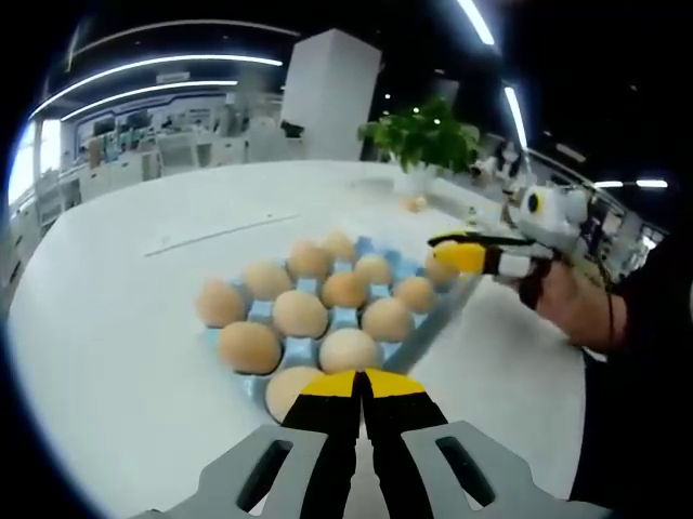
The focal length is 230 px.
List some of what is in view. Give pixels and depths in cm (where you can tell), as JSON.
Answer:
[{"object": "thin flat strip", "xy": [220, 233], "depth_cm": 31.9}, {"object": "potted plant", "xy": [421, 138], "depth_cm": 56.9}, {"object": "blue egg tray", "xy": [403, 347]}]

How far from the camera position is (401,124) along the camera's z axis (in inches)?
23.72

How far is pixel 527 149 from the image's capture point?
272.2 cm

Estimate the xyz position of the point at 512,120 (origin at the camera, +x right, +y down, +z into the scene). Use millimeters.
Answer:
(2605, -2384, 2600)

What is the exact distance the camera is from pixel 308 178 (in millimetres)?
687

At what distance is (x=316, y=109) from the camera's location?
8.135 feet

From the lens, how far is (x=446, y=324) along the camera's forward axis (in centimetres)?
24.3

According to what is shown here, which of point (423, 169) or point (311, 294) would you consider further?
point (423, 169)

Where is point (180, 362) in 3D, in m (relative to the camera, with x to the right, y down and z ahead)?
(-0.148, 0.083, 0.138)

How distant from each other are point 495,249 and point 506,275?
2.9 centimetres

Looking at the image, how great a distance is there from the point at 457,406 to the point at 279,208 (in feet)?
1.46

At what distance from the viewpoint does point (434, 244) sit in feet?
0.82

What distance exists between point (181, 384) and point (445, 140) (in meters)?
0.76

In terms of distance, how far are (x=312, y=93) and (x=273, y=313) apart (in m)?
3.30

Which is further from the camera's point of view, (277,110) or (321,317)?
(277,110)

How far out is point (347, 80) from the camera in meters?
2.45

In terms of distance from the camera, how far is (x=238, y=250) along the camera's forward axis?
0.952 feet

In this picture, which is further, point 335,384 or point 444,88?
point 444,88
